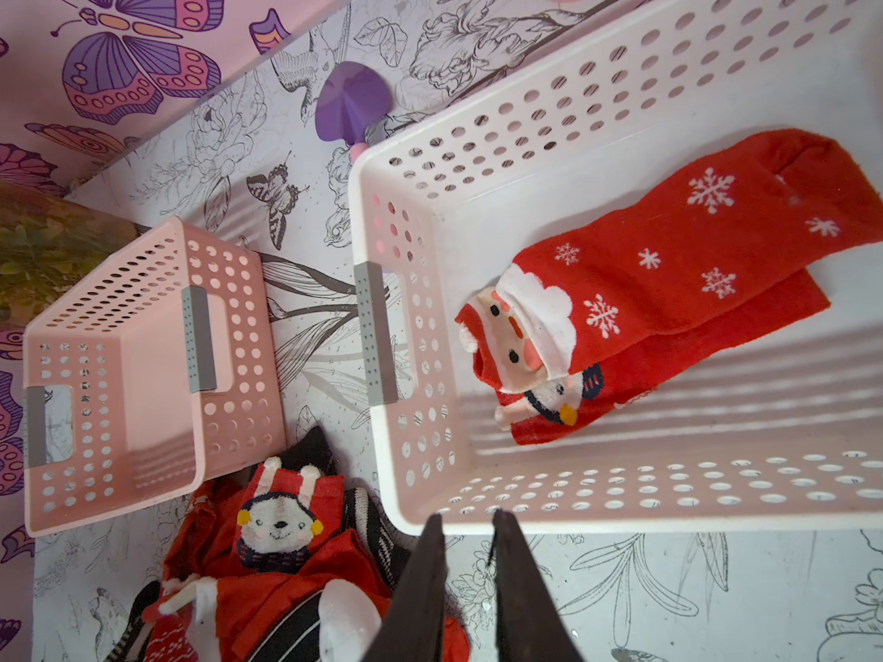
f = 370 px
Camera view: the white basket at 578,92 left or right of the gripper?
Right.
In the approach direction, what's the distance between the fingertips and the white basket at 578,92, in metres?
About 0.175 m.
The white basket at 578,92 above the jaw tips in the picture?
Yes.
